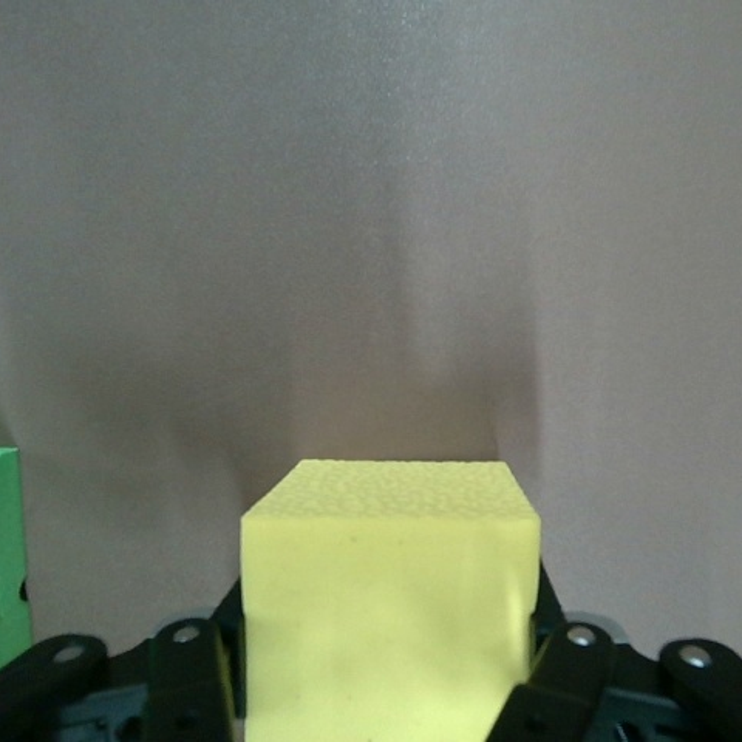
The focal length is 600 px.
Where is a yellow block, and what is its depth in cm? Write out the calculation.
Location: (391, 571)
Edge pixels: (245, 601), (534, 601)
Size in pixels = 534 - 245 = 289 px
Actual size ~ 5.9 cm
Depth = focal length * actual size / size in pixels = 600 * 5.9 / 289 = 12.2 cm
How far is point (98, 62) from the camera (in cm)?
15.5
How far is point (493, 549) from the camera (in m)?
0.121
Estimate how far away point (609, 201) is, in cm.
17.7
